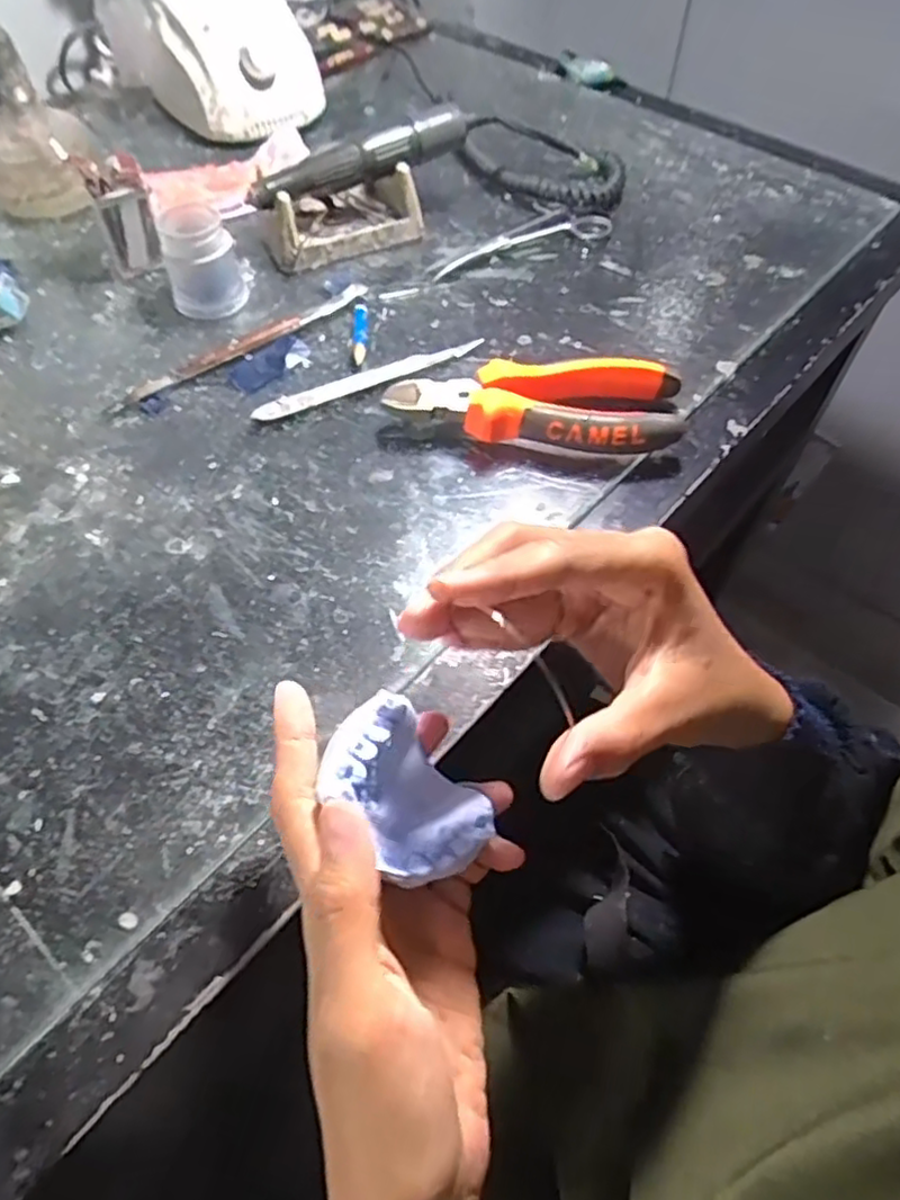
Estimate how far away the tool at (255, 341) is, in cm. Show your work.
Edges: (112, 406), (367, 289)
True span across the line of sight ≈ 16.4 cm
Span in pixels = √((367 − 112)² + (406 − 289)²) = 281 px
Focal length ≈ 740 px
Distance from the camera = focal length × true span ÷ span in pixels = 740 × 16.4 ÷ 281 = 43.2 cm
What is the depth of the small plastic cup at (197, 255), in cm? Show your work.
Edges: (189, 205), (217, 320)
True span across the line of sight ≈ 7.0 cm
Span in pixels = √((217 − 189)² + (320 − 205)²) = 118 px
Distance from the camera = focal length × true span ÷ span in pixels = 740 × 7.0 ÷ 118 = 43.9 cm
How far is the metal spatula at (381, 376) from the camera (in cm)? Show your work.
Edges: (251, 419), (482, 341)
True span across the line of sight ≈ 13.8 cm
Span in pixels = √((482 − 251)² + (419 − 341)²) = 244 px
Distance from the camera = focal length × true span ÷ span in pixels = 740 × 13.8 ÷ 244 = 41.9 cm
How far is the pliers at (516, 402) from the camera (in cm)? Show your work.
Edges: (388, 409), (677, 409)
True span across the line of sight ≈ 15.2 cm
Span in pixels = 677 − 388 = 289 px
Distance from the camera = focal length × true span ÷ span in pixels = 740 × 15.2 ÷ 289 = 38.9 cm
